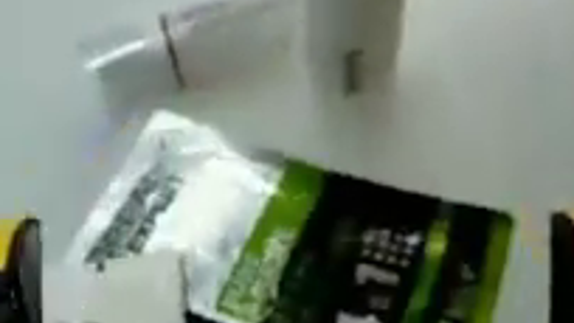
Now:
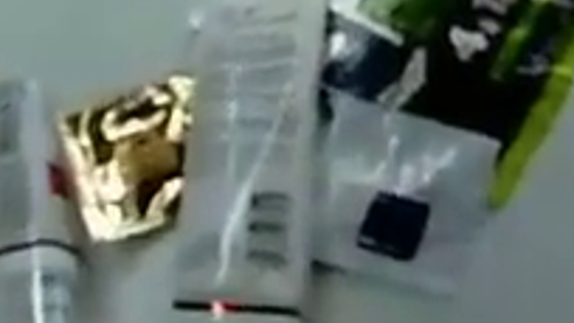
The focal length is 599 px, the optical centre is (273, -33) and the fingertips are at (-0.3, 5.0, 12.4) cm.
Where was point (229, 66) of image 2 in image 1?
out of view
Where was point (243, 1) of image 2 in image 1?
[77, 313]
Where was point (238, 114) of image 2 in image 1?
out of view
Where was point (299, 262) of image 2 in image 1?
out of view
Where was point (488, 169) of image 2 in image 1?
out of view
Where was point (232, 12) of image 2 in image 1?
out of view
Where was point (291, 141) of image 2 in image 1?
out of view
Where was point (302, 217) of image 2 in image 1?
out of view
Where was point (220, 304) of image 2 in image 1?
out of view
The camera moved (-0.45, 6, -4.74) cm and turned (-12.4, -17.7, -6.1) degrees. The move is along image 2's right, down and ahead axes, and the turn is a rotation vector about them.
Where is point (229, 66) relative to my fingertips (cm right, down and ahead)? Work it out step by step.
Match in image 1: out of view, so can't triangulate
Estimated depth ≈ 23.2 cm
Right of the camera = (x - centre x) × depth / focal length = (229 - 273) × 23.2 / 599 = -1.7 cm
Down from the camera = (y - centre y) × depth / focal length = (66 - (-33)) × 23.2 / 599 = 3.8 cm
Offset = (right, down, depth) - fingertips = (-1.7, 3.8, 23.2) - (-0.3, 5.0, 12.4) = (-1.4, -1.2, 10.8) cm
Between the fingers? no
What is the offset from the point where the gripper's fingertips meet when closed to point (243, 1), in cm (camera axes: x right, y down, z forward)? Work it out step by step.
Match in image 1: (77, 313)
Lens distortion: too large to triangulate
Estimated depth ≈ 25.9 cm
Right of the camera = (x - centre x) × depth / focal length = (243 - 273) × 25.9 / 599 = -1.3 cm
Down from the camera = (y - centre y) × depth / focal length = (1 - (-33)) × 25.9 / 599 = 1.5 cm
Offset = (right, down, depth) - fingertips = (-1.3, 1.5, 25.9) - (-0.3, 5.0, 12.4) = (-1.0, -3.5, 13.5) cm
Between the fingers? no
